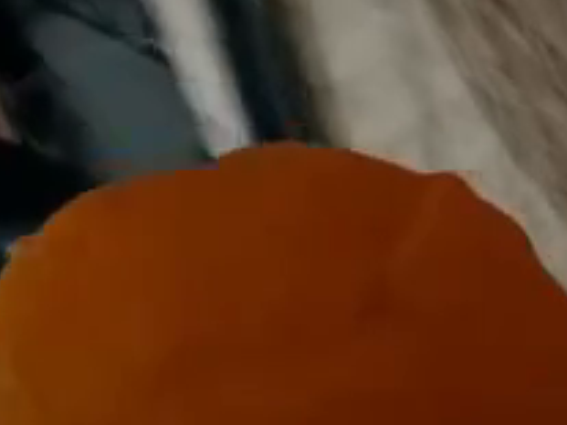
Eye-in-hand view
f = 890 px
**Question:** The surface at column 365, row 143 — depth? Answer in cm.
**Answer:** ~56.4 cm.

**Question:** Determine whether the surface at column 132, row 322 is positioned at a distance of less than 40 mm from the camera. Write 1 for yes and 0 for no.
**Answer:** 0

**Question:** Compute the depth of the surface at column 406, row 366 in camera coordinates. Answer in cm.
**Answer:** ~7.3 cm.

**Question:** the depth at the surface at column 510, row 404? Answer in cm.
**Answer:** ~7.3 cm.

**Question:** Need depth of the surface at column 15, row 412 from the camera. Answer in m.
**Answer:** ~0.072 m.

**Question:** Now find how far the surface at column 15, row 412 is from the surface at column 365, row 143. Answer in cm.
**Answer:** ~50.1 cm.

